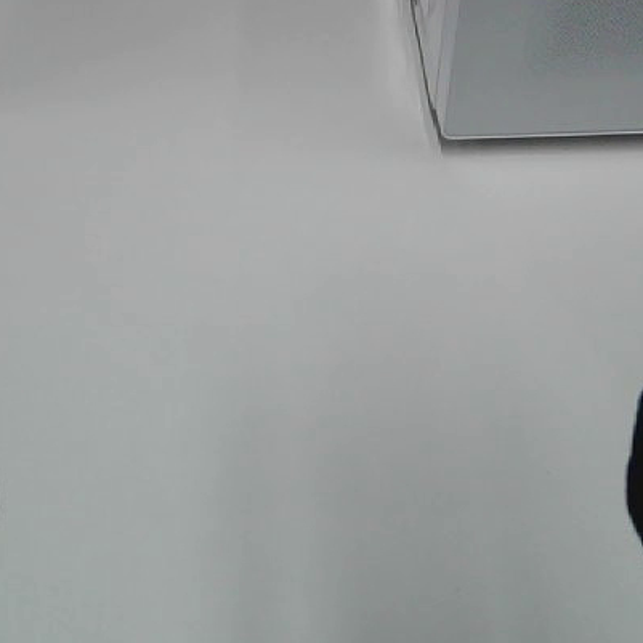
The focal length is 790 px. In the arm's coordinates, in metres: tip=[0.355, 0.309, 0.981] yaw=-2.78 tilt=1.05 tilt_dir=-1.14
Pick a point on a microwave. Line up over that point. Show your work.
Microwave: pixel (629, 10)
Where the gripper would land: below the image
Gap right in the image ≈ 0.160 m
Gap up in the image ≈ 0.318 m
Image right, in the arm's axes = (cos(yaw), sin(yaw)) = (cos(-2.78), sin(-2.78)) = (-0.935, -0.354)
Image up, in the arm's axes = (-sin(yaw), cos(yaw)) = (0.354, -0.935)
Move = gap right · image right + gap up · image up = 0.160 · (-0.935, -0.354) + 0.318 · (0.354, -0.935) = (-0.037, -0.354) m
Goal = tip + move = (0.355, 0.309) + (-0.037, -0.354) = (0.318, -0.045) m
Length of the move = √((-0.037)² + (-0.354)²) = 0.356 m
Lined up to begin with (within 0.02 m)? 0.356 ≥ 0.02, so no
